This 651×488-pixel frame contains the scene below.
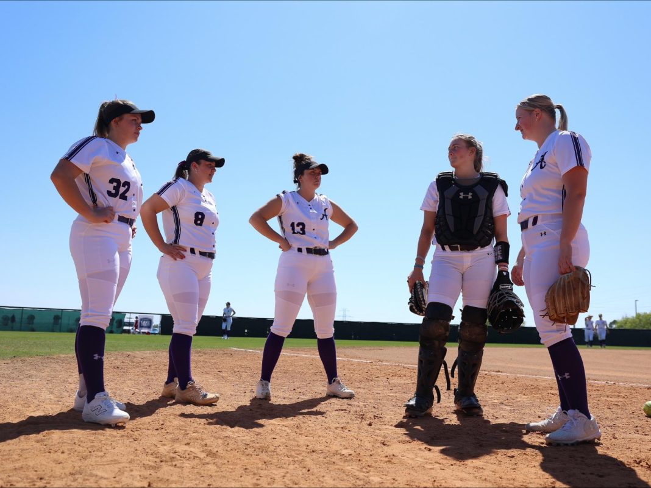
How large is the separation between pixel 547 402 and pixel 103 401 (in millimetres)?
4172

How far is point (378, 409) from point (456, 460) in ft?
6.20

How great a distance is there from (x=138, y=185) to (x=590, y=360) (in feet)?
47.5

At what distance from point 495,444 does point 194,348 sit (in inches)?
392

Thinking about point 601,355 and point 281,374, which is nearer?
point 281,374

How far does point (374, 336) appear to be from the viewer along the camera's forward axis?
117 ft

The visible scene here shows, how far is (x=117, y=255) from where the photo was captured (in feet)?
13.0

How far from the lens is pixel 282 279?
5458mm

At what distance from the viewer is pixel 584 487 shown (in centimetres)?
255

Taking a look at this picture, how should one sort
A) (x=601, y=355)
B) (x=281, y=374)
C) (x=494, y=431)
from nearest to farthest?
(x=494, y=431), (x=281, y=374), (x=601, y=355)

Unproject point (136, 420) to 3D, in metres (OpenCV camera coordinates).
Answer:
(-1.29, 1.20, 3.82)

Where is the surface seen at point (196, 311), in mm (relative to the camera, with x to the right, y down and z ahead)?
(-1181, 620, 5131)

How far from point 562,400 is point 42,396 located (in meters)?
4.16

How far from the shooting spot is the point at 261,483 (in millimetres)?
2454

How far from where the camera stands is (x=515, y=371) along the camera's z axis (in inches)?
389

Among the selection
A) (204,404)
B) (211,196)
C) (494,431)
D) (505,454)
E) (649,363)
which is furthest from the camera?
(649,363)

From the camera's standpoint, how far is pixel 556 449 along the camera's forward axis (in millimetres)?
3350

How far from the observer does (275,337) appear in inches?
216

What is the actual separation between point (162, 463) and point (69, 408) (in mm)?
1943

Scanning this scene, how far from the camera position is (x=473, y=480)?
102 inches

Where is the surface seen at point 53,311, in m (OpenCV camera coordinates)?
(-16.47, 4.11, 34.00)

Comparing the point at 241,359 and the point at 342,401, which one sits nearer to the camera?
the point at 342,401

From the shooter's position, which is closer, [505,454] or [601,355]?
[505,454]
